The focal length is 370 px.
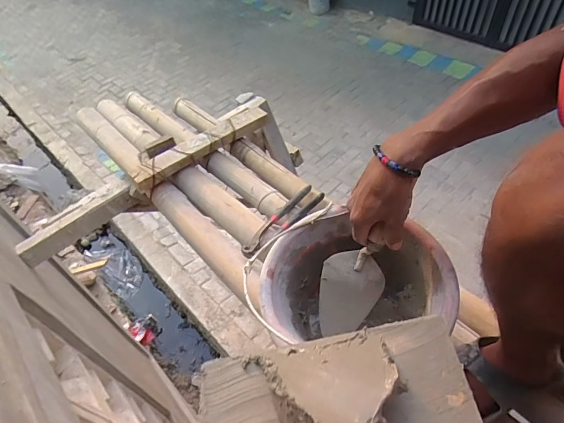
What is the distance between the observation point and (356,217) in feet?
1.493

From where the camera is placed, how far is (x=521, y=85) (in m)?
0.380

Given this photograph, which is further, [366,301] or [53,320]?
[53,320]

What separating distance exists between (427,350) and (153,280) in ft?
8.493

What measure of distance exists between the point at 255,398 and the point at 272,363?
2.4 cm

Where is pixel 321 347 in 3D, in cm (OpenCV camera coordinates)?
(2.5, 8.8, 23.8)

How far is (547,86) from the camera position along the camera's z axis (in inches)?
14.87

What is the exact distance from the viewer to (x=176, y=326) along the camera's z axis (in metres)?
2.398

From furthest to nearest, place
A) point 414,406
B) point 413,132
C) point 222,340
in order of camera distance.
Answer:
point 222,340
point 413,132
point 414,406

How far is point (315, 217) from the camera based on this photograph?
0.558 meters

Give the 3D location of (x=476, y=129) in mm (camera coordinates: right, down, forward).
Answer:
(214, -90, 411)

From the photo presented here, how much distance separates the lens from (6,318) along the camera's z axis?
1.452 feet

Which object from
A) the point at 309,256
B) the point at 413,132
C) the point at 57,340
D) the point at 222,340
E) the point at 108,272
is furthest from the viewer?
the point at 108,272

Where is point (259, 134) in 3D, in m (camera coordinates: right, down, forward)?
(-0.068, -0.236, 1.153)

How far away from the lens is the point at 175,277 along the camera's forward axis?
2273 mm

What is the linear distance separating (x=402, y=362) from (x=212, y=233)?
578 mm

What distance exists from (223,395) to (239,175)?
658 mm

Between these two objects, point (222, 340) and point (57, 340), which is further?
point (222, 340)

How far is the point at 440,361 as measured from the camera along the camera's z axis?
228 millimetres

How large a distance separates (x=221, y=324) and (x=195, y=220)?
1441mm

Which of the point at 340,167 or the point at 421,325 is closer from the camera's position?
the point at 421,325

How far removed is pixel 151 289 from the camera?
2567 mm

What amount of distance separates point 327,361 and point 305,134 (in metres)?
2.789
